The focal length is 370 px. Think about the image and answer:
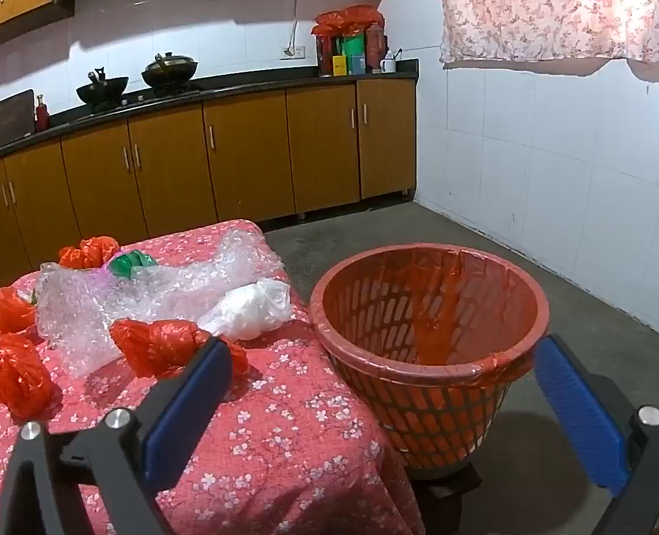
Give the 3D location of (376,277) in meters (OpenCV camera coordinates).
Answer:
(0.069, 0.015, 0.537)

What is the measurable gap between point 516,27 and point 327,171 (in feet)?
3.927

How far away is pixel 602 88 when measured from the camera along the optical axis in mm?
845

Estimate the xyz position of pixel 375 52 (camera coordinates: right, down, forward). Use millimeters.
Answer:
(243, -1316, 1949)

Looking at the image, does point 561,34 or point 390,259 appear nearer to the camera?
point 390,259

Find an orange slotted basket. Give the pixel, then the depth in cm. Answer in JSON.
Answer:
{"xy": [429, 328], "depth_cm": 56.9}

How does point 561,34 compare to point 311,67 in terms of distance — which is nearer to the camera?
point 561,34

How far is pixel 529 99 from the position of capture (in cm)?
116.1

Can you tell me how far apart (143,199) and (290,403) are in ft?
5.448

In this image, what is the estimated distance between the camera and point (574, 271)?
3.910 feet

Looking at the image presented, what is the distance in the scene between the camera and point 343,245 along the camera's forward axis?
1.736 m

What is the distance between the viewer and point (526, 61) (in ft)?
3.623

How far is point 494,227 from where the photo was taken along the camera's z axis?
1590 mm

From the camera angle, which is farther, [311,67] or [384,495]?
[311,67]

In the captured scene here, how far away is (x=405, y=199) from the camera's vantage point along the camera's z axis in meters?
2.225

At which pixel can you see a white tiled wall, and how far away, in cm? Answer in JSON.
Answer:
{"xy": [626, 209], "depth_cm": 90.7}

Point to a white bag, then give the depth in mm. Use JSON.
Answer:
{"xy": [254, 307], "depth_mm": 356}

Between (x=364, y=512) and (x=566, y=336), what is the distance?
102.5 centimetres

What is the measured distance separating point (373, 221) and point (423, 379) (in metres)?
1.716

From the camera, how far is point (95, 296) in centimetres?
34.4
